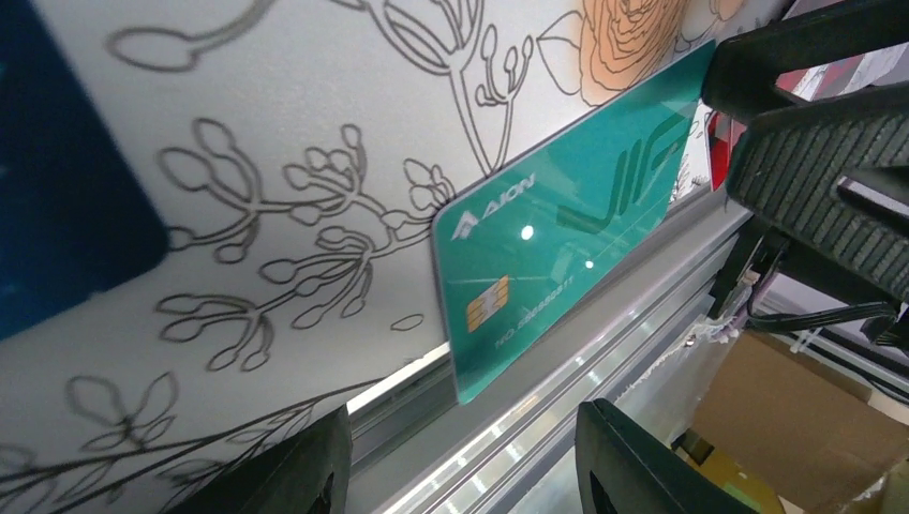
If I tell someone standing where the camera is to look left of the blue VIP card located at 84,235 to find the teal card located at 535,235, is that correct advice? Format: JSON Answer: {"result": "no"}
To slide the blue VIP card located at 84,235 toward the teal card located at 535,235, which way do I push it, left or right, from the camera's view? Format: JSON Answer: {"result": "right"}
